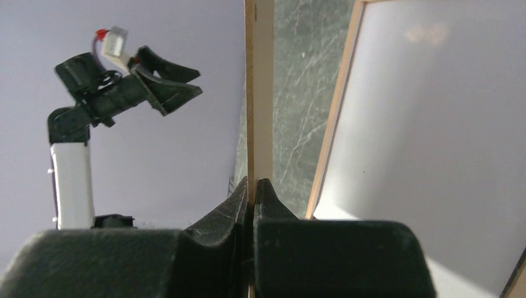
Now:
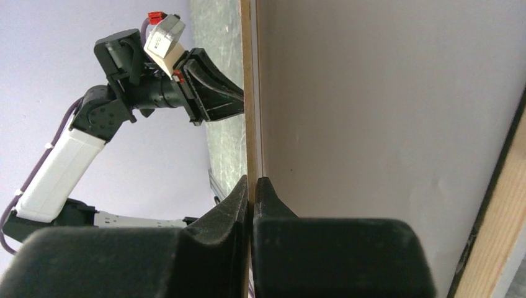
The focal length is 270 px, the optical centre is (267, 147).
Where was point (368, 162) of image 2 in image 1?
[455, 163]
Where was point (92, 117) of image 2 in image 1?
moved
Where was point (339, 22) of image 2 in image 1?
[444, 64]
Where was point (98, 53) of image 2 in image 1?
moved
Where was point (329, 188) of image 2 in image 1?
[408, 184]
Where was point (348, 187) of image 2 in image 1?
[430, 182]
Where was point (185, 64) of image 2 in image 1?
moved
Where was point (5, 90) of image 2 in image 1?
hidden
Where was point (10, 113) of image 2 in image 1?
hidden
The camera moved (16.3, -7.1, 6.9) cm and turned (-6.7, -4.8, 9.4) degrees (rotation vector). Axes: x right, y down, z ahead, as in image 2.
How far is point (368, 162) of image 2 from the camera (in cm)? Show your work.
Same point in image 1: (455, 163)
Lens distortion: small
With the camera's turn undone = (455, 163) rotated by (6.7, 4.8, -9.4) degrees = (490, 96)
Disparity in x = 490 - 368 = 122 px
Pixels from centre = 490 - 267 = 223 px
Depth = (focal length * move right - pixels from centre * move ahead) / disparity = (270 * 16.3 - 223 * 6.9) / 122 = (4401 - 1538.7) / 122 = 2862.3 / 122 = 23.5 cm
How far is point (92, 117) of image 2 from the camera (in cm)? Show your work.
Same point in image 1: it moved, so can't triangulate
Estimated depth ~ 40.1 cm
